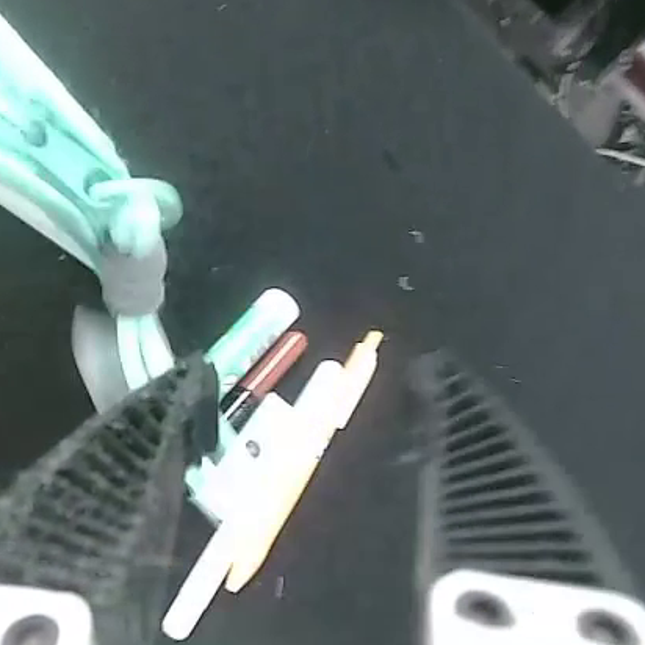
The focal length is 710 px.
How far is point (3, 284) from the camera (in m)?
0.314
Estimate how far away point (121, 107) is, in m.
0.365
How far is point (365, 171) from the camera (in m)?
0.408
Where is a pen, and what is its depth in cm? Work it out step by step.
Location: (243, 399)
Opposite edges: (227, 419), (298, 332)
Size in pixels = sqrt((298 - 227)**2 + (419 - 332)**2) = 112 px
Physical size ~ 5.7 cm
Distance from the camera = focal length * physical size / size in pixels = 710 * 5.7 / 112 = 36.1 cm
